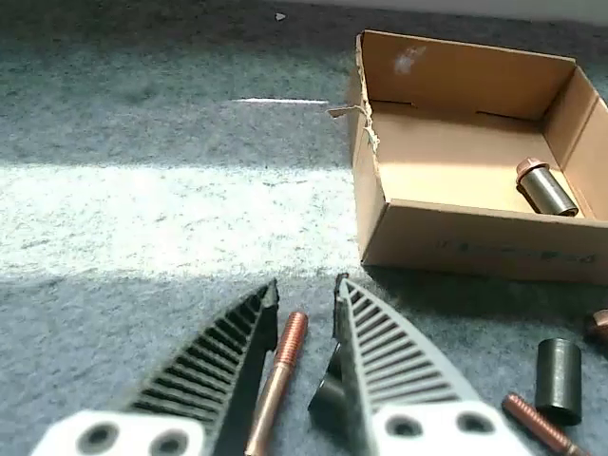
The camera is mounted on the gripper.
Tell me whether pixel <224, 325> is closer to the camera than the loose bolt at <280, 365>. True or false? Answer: True
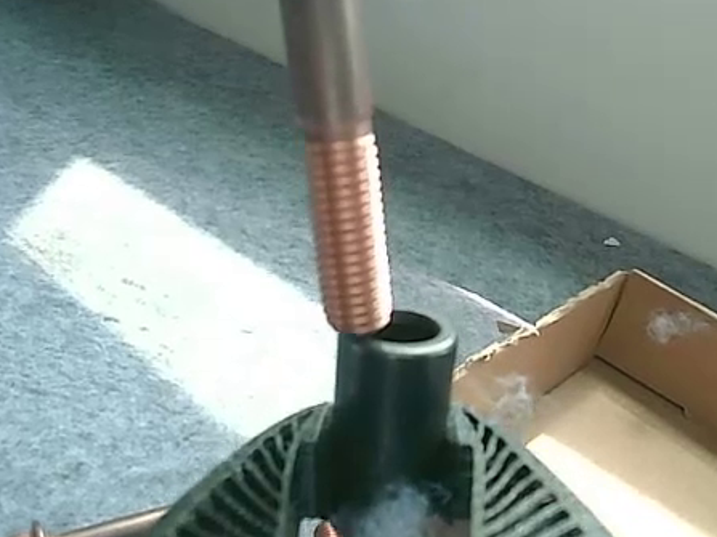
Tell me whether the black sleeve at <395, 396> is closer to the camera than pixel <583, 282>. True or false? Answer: True
